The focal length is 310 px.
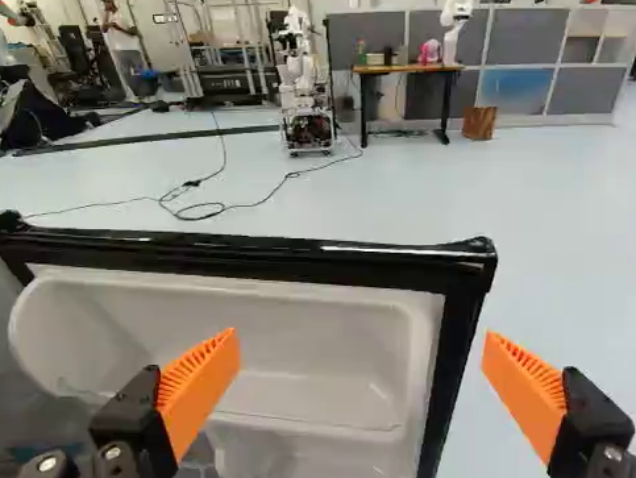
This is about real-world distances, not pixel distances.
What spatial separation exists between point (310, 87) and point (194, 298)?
3009 millimetres

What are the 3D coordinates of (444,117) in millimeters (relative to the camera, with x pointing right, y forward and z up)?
(1366, 3343, 1299)

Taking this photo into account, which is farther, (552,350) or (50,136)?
(50,136)

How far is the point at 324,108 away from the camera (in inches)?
121.55

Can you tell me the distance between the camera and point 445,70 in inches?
120.32

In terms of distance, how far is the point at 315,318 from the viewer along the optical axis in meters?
0.277

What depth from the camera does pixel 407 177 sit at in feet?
8.411

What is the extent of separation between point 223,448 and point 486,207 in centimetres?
211.5

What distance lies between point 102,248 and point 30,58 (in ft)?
21.453

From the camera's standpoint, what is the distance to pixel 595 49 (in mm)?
3108

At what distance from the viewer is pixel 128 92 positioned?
21.159 feet

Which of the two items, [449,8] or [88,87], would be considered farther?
[88,87]

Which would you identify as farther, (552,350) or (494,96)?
(494,96)

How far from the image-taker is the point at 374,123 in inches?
144.77

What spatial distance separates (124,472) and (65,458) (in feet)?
0.086

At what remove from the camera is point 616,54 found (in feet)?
10.207

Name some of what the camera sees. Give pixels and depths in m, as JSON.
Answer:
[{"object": "fridge door", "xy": [285, 345], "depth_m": 0.305}]

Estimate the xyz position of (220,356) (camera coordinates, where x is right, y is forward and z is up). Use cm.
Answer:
(-4.9, 16.3, -6.0)
